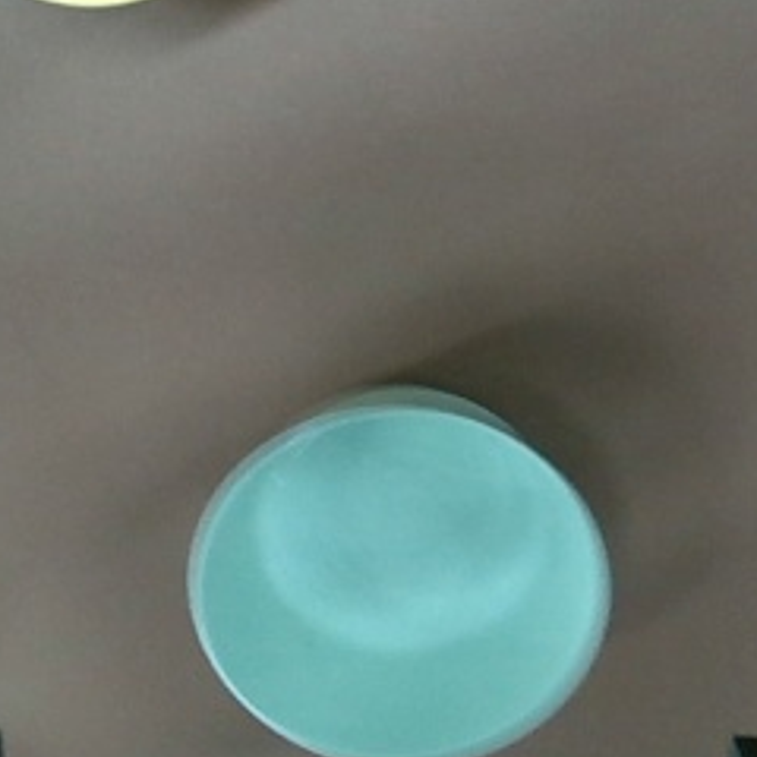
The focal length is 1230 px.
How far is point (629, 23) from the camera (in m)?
0.353
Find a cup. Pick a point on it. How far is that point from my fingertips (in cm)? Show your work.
Where the fingertips would meet: pixel (371, 756), depth: about 16.4 cm
Cup: pixel (399, 588), depth: about 40.6 cm
Ahead = object depth - fingertip depth = 40.6 - 16.4 = 24.2 cm
Right of the fingertips: about -0.6 cm
Down from the fingertips: about 3.5 cm
Total distance = sqrt(ahead^2 + right^2 + down^2) = sqrt(24.2^2 + (-0.6)^2 + 3.5^2) = 24.5 cm
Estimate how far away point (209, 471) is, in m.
0.395
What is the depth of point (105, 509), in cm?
39.8
